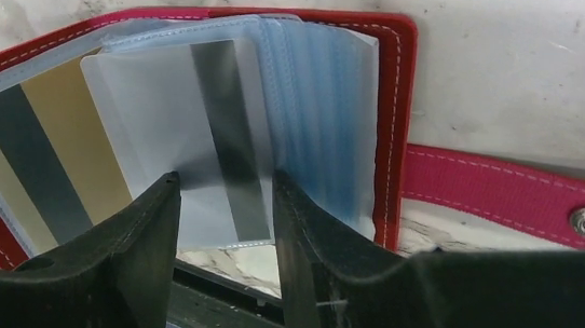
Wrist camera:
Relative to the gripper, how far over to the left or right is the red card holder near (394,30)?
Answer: Just about 44 millimetres to the right.
